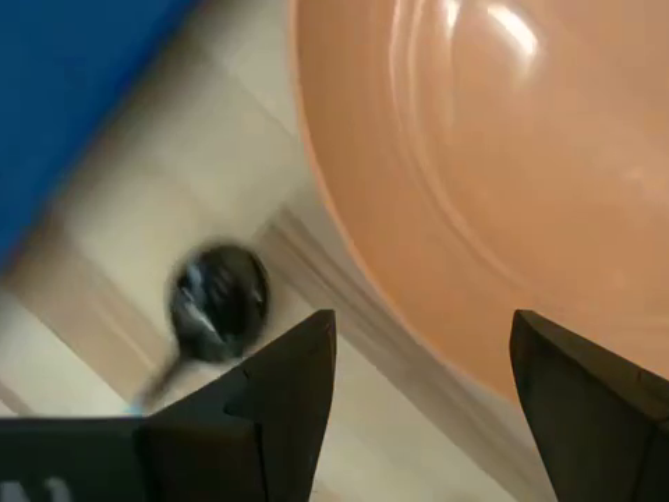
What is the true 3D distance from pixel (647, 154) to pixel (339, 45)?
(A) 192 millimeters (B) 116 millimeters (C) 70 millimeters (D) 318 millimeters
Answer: B
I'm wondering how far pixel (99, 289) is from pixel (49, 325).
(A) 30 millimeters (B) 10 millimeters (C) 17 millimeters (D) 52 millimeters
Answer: A
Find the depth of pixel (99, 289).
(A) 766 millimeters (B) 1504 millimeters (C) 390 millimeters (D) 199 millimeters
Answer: D
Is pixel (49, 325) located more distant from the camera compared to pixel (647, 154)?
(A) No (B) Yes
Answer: B
